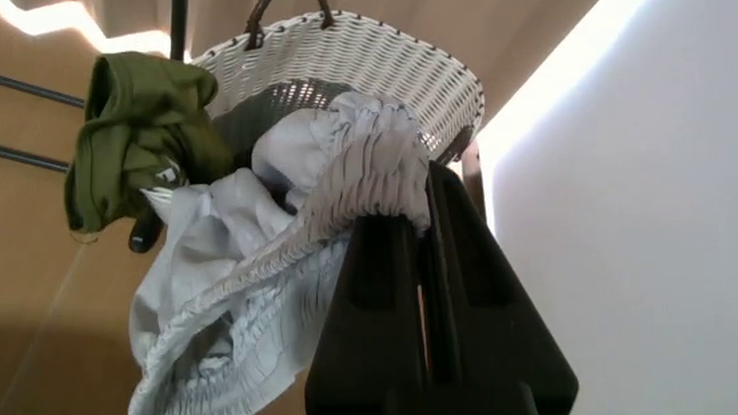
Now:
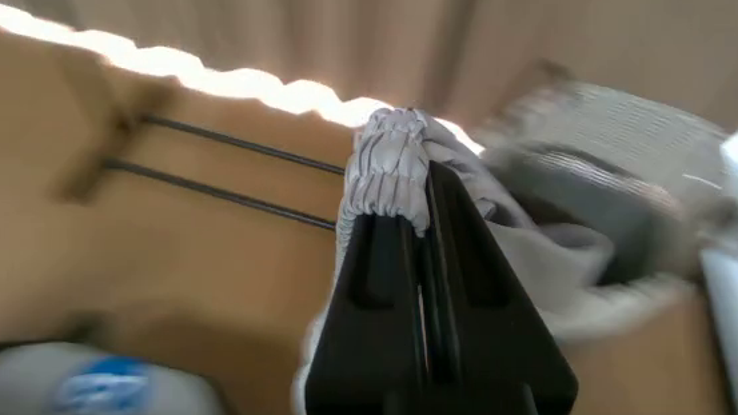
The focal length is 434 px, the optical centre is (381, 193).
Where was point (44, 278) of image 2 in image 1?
out of view
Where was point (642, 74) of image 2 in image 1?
[433, 29]
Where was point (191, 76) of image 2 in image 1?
out of view
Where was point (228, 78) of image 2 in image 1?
out of view
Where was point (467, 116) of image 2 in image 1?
hidden
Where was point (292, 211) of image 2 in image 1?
[30, 157]
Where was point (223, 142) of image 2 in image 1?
out of view
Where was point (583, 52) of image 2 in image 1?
[377, 0]
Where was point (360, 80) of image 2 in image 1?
[137, 8]
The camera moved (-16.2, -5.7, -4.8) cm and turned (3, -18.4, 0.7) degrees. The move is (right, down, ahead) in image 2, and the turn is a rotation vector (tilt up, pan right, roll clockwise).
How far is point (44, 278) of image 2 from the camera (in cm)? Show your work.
Match in image 1: out of view, so can't triangulate
Depth by eye ≈ 86.1 cm
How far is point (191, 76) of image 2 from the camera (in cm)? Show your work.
Match in image 1: out of view, so can't triangulate
Depth by eye ≈ 118.9 cm
